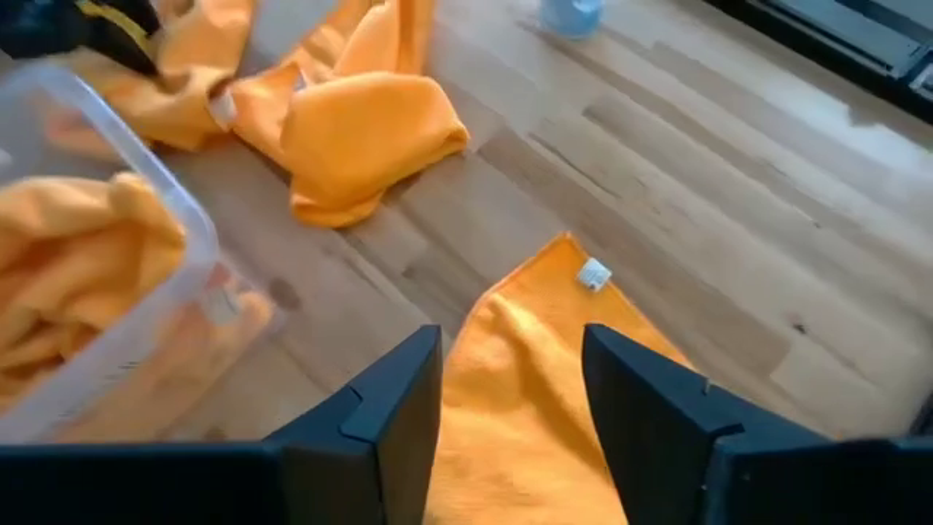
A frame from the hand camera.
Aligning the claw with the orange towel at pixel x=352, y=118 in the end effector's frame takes 106 mm to the left and 32 mm up.
